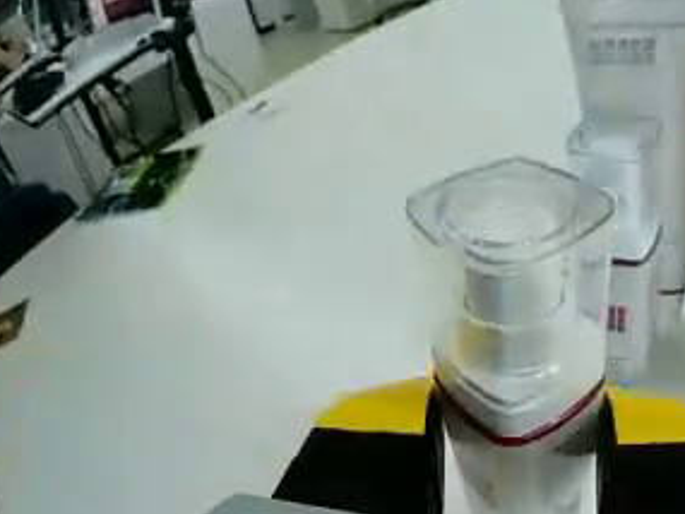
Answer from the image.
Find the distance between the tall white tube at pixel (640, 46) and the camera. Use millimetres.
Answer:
125 mm from the camera.
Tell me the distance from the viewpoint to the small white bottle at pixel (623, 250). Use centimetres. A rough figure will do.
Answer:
It's roughly 15 cm from the lens.
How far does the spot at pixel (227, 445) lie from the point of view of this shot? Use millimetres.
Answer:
Somewhere near 256 mm.
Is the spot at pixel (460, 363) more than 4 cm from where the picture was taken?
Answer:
yes
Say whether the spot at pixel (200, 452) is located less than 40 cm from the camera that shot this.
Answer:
yes
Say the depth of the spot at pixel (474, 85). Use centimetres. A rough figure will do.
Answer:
Estimated at 49 cm.
